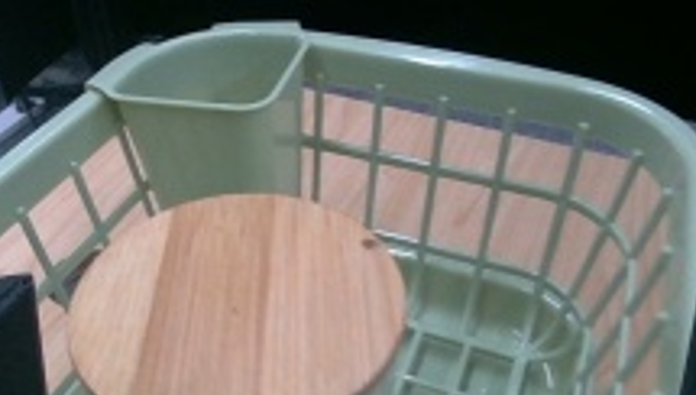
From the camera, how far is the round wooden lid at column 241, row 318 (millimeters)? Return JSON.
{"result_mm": 135}
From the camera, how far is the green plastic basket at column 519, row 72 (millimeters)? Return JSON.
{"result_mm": 289}
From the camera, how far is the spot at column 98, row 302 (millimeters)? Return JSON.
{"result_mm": 138}
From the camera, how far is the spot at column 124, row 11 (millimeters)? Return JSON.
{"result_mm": 1630}
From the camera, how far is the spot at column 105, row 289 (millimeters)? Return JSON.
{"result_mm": 140}
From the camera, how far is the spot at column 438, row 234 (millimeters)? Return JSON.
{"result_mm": 444}
